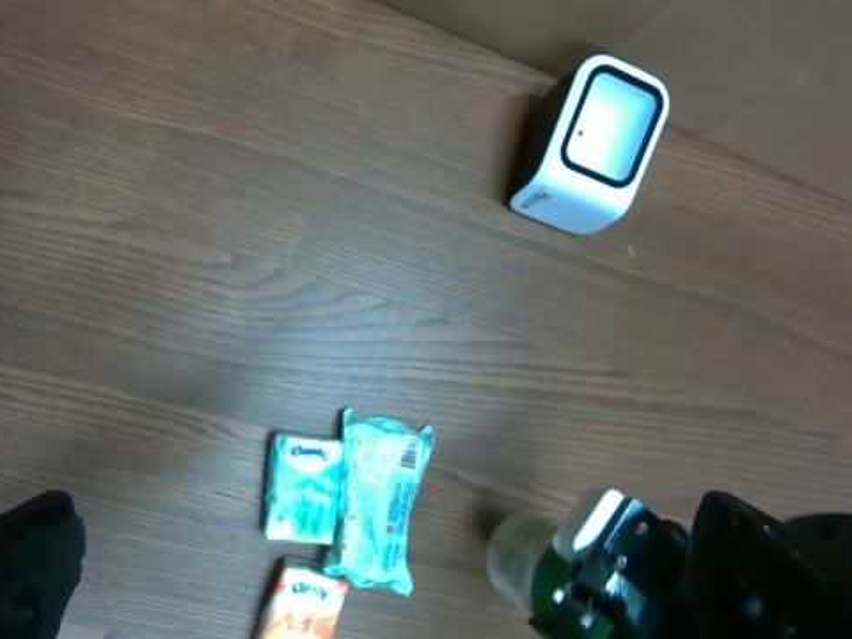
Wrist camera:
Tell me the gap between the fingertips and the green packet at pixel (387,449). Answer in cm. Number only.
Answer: 35.6
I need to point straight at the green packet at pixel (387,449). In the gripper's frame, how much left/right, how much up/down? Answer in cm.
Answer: right: 2.1; down: 21.3
